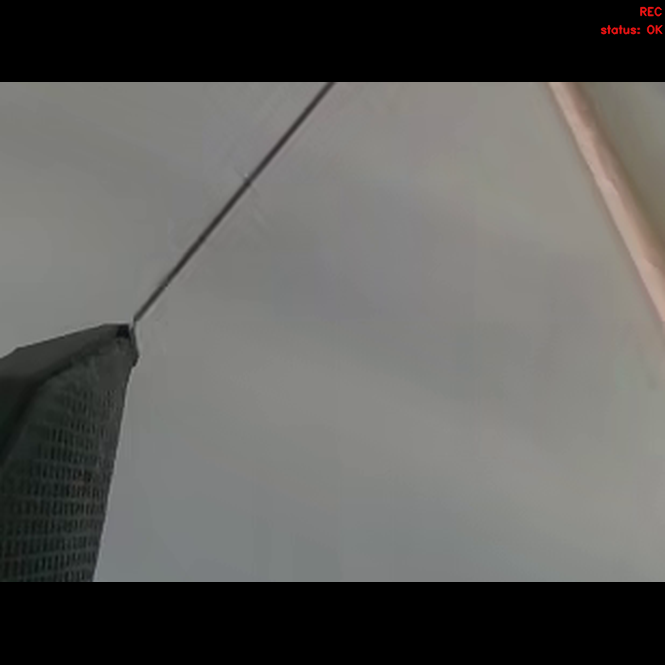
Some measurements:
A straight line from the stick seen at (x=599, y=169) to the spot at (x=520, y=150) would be 0.015 m long.
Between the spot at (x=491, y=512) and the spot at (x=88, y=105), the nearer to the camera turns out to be the spot at (x=491, y=512).
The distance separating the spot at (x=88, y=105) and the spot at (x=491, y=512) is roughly 0.111 m.
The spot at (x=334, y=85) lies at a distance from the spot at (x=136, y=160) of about 0.042 m.
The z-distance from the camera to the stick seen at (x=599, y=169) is 0.159 m.
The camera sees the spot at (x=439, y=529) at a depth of 0.146 m.
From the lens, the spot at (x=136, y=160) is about 0.167 m away.
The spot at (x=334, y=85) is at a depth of 0.169 m.
